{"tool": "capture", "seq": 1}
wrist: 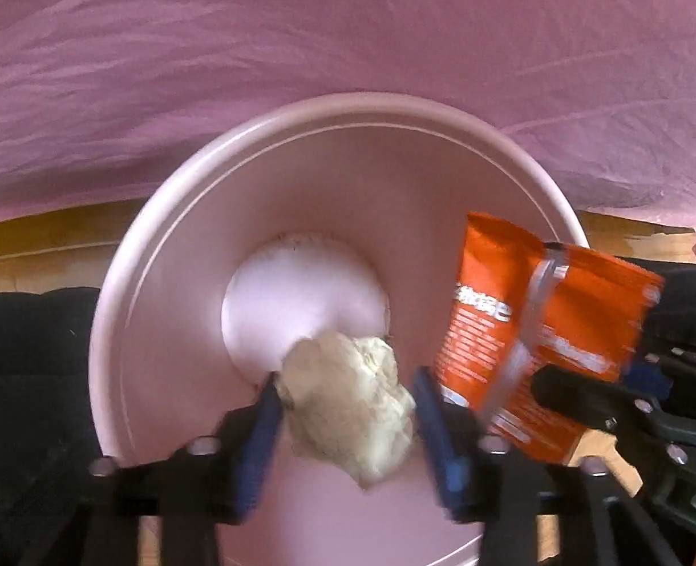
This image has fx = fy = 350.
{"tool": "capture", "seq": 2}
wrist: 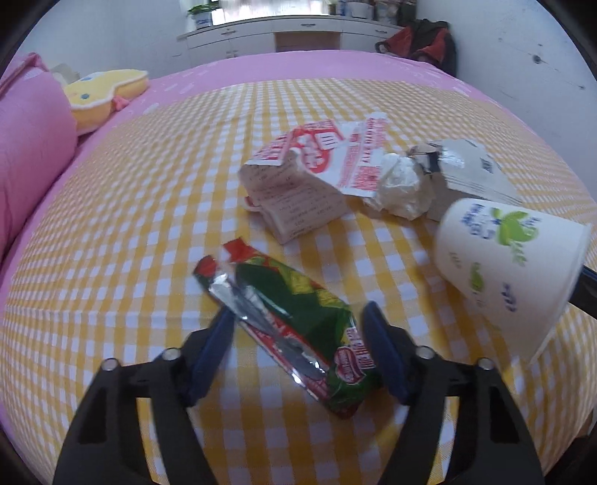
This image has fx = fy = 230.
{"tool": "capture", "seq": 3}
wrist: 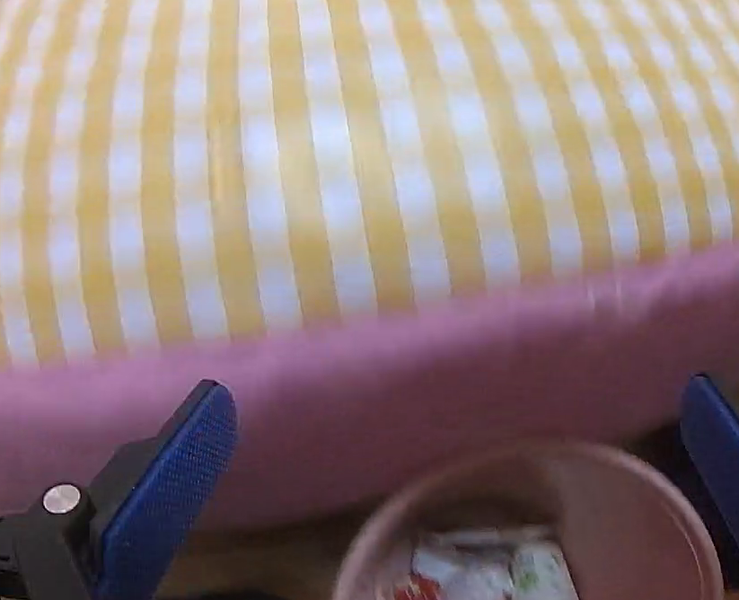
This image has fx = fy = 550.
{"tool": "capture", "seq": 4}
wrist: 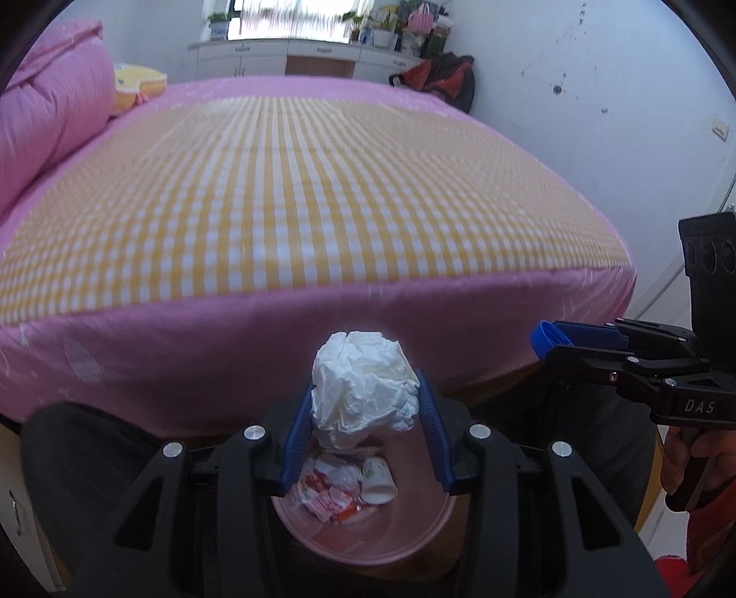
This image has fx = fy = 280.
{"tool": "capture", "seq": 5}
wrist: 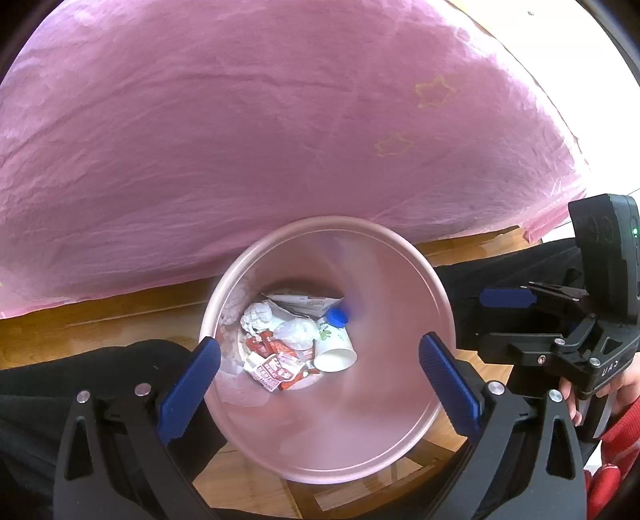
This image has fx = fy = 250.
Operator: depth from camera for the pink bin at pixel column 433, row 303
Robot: Approx. 25.4 cm.
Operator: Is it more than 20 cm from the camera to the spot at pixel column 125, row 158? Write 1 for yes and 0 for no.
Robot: 0
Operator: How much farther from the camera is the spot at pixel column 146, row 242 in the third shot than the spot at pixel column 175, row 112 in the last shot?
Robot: 8.5 cm.
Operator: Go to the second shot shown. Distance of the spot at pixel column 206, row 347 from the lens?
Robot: Approx. 7.9 cm.
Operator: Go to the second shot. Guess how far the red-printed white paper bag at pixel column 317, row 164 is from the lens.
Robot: Approx. 10.0 cm.
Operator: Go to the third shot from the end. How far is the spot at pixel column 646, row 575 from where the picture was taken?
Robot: Approx. 36.2 cm.
